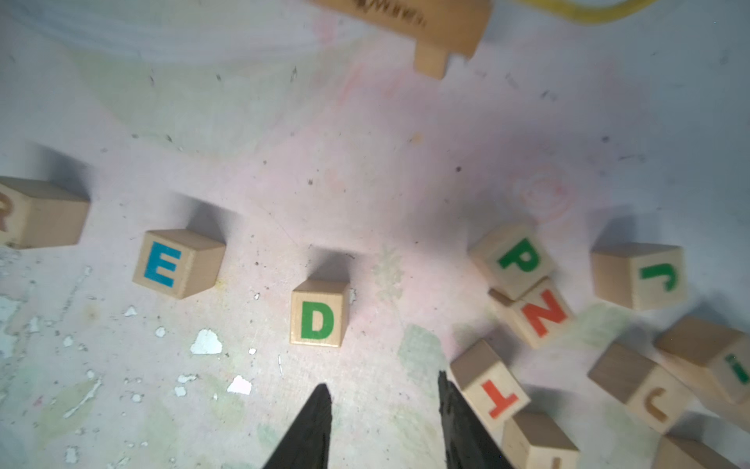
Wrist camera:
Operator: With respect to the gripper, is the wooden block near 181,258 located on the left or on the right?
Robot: left
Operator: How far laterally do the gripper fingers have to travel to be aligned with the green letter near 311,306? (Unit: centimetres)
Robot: left: 4cm
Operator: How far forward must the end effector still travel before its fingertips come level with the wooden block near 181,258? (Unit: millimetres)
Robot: 65mm
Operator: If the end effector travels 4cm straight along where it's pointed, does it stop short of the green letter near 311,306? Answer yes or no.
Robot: yes
